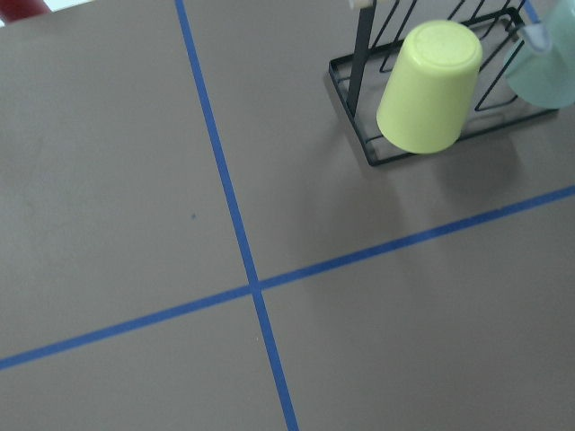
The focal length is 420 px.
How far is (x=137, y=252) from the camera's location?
0.443 metres

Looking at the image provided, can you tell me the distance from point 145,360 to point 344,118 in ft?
1.092

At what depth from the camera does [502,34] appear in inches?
19.27

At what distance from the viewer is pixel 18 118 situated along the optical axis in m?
0.486

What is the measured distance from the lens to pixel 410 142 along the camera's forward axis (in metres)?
0.356

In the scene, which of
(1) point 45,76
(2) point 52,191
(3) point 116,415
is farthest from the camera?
(1) point 45,76

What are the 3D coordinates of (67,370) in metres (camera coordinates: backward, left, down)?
(-0.416, 0.220, 0.153)

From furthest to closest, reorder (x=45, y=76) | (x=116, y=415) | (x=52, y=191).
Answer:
(x=45, y=76) > (x=52, y=191) > (x=116, y=415)

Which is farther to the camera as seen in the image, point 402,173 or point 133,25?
point 133,25

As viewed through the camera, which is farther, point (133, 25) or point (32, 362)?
point (133, 25)

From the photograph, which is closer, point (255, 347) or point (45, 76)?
point (255, 347)

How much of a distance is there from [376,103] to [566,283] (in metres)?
0.271

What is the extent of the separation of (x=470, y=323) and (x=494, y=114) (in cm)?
23.1

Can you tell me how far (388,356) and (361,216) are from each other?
14.2 centimetres

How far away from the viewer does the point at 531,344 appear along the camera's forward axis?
0.406 meters

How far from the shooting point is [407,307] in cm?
41.9

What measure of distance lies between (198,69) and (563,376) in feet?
1.655

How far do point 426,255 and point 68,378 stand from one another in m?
0.381

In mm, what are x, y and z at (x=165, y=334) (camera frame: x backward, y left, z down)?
(-421, 123, 118)

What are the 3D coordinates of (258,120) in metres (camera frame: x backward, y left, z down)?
(-0.474, 0.033, -0.110)

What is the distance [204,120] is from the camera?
0.477 meters

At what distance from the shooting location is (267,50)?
49.7 centimetres

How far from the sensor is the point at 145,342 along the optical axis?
42.0cm
